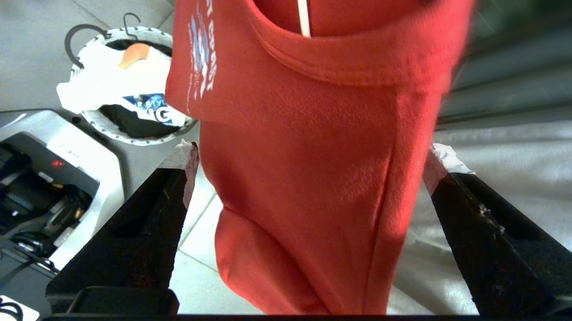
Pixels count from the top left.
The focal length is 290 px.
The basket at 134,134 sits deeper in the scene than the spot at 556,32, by 32.7 centimetres.
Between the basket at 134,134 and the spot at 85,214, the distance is 32.2 centimetres.
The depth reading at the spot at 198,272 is 124.4 centimetres.
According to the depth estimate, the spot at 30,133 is 88.6 centimetres from the camera.
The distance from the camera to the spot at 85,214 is 95.7 centimetres.
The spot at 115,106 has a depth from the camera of 90.3 centimetres.
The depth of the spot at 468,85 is 87.2 centimetres.
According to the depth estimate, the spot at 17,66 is 108.9 centimetres from the camera.
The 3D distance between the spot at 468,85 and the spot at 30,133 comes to 134.6 centimetres.
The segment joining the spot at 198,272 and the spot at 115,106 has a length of 75.0 centimetres.
